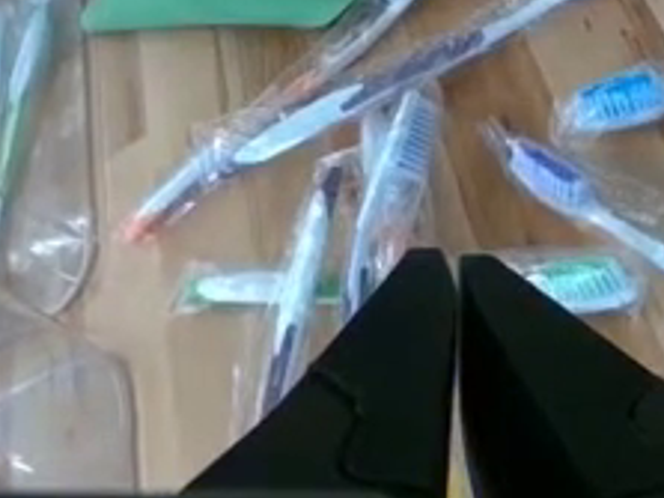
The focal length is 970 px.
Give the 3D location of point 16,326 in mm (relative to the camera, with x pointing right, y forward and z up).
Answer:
(-143, 450, -34)

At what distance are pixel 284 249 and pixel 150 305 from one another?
68 mm

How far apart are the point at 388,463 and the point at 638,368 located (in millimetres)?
25

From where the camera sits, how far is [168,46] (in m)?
0.470

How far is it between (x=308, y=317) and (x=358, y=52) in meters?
0.117

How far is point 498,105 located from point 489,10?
0.144 ft

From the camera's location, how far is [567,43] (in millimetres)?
339

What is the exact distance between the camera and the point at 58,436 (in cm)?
40.7

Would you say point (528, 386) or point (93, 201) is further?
point (93, 201)

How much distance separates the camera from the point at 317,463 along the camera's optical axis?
6.4 cm

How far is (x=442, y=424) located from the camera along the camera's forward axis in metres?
0.070

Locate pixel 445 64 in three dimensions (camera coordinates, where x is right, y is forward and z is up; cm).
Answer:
(4.3, 36.2, 7.0)

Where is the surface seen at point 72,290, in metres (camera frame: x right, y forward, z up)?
(-0.115, 0.437, -0.018)

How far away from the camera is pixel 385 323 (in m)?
0.087

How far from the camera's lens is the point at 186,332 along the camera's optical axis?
1.277 feet

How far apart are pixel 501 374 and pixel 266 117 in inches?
12.92

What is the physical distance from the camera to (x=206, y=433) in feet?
1.192

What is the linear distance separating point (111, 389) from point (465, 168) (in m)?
0.170

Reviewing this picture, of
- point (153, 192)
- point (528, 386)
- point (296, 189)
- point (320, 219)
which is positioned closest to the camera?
point (528, 386)

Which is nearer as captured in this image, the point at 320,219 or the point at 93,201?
the point at 320,219

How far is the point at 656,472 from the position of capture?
6.2 cm

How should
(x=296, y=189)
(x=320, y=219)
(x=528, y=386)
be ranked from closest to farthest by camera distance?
(x=528, y=386) → (x=320, y=219) → (x=296, y=189)
